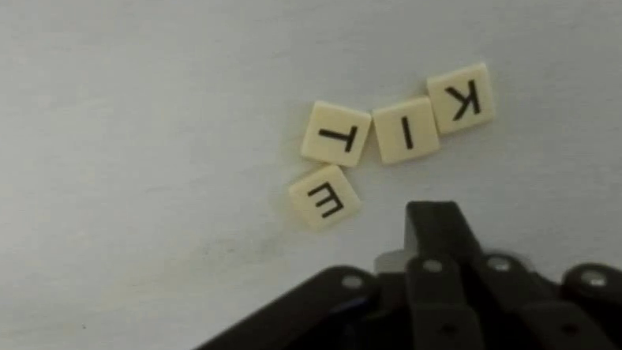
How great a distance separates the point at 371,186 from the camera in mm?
196

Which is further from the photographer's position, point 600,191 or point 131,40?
point 600,191

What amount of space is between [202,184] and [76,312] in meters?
0.071

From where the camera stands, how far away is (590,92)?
184mm

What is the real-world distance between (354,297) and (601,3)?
4.85 inches

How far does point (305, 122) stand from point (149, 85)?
0.161 feet

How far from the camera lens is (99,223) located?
19.9 centimetres

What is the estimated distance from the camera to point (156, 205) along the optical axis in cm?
19.6

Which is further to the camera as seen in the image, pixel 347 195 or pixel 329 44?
pixel 347 195

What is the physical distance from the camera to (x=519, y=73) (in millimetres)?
180

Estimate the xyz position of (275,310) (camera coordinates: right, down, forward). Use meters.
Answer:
(-0.007, 0.026, 0.111)

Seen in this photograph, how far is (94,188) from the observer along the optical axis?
0.193 meters

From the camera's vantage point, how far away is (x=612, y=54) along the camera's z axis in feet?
0.586

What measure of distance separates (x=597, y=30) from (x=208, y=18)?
0.118 meters

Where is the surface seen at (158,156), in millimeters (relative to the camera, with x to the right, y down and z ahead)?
(-49, -6, 189)

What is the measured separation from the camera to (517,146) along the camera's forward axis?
19.2cm

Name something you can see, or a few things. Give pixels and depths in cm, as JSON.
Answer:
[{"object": "white table", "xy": [61, 54], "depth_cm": 17.3}]
